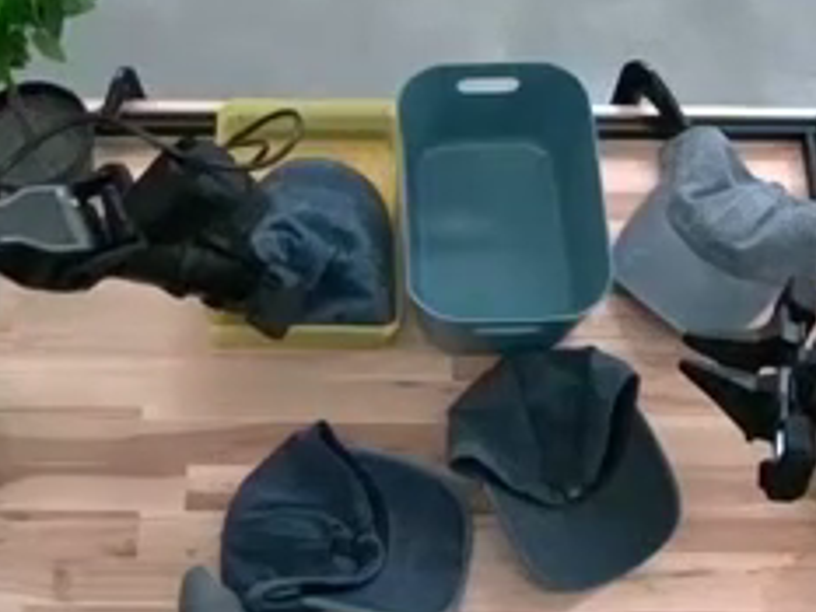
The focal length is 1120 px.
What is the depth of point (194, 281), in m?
0.920
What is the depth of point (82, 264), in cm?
82.0
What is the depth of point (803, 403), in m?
0.845
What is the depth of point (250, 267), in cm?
95.2
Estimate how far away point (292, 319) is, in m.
0.913
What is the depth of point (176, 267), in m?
0.900
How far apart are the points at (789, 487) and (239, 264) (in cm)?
46.8
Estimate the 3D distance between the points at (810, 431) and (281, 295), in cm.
41.3
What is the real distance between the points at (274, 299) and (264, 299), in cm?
1.3
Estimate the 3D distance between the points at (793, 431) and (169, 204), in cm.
48.6
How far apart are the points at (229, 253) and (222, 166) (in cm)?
9.7
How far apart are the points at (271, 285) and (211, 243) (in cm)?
6.3
